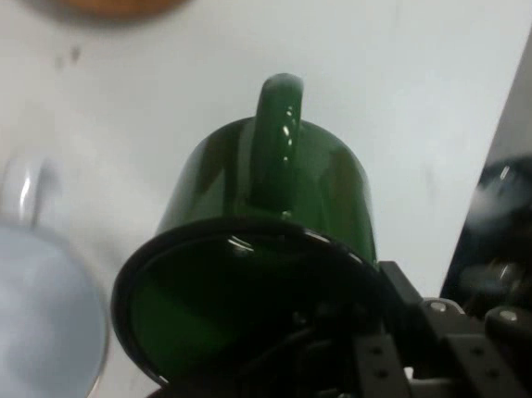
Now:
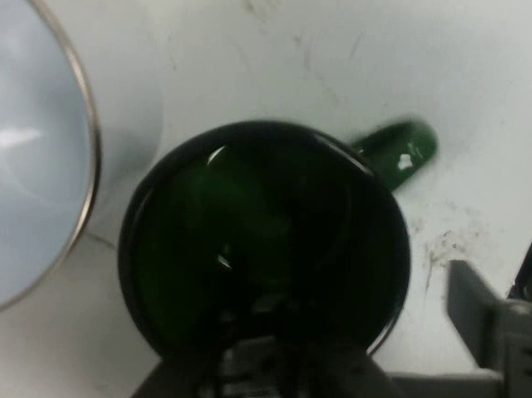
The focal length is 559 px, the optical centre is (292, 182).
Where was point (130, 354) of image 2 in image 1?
out of view
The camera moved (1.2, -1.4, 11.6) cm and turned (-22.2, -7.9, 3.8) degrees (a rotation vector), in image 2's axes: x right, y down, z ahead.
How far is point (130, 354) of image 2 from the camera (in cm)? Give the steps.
Match in image 1: out of view, so can't triangulate
Depth ≈ 27.0 cm
